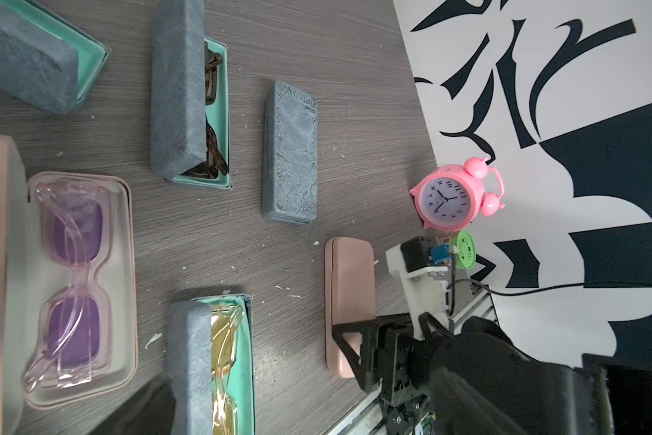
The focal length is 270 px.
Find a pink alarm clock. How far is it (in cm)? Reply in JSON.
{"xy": [450, 198], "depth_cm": 48.1}
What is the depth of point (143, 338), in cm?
24.7
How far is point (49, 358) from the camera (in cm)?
20.6
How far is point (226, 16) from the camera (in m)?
0.35
